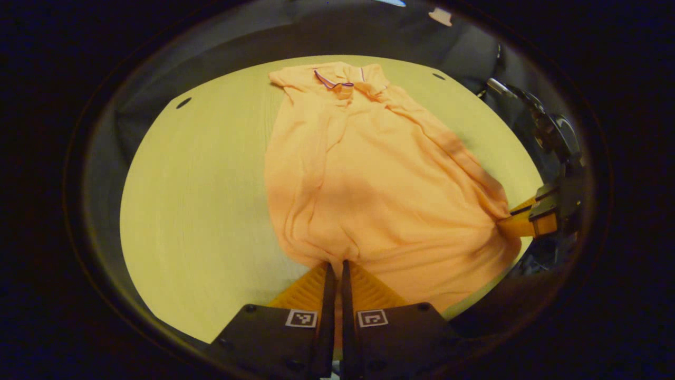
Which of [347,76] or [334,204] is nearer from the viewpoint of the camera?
[334,204]

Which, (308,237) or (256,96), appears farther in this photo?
(256,96)

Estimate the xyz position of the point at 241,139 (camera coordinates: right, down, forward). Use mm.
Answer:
(-136, -86, 200)

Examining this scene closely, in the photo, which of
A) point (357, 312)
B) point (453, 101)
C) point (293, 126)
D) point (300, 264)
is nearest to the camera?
point (357, 312)

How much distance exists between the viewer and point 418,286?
0.453ft

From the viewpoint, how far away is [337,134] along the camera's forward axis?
0.657 feet

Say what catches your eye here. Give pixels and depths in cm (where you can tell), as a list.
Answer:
- collar (337, 82)
- pale wooden table (195, 211): 15.3 cm
- orange shirt (369, 174): 18.3 cm

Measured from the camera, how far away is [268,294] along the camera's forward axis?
0.126 metres

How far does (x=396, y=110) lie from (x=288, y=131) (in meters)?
0.177

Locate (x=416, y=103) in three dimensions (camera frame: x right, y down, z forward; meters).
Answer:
(0.148, -0.189, 0.247)

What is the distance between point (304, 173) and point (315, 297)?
135mm

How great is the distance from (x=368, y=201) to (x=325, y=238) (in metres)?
0.060

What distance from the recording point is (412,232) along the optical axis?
157 millimetres

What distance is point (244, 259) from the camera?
13.9 cm

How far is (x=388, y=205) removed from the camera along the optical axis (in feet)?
0.556

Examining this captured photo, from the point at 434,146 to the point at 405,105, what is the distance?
0.101 meters

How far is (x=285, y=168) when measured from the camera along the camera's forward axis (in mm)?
179

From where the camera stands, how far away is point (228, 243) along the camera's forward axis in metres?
0.143
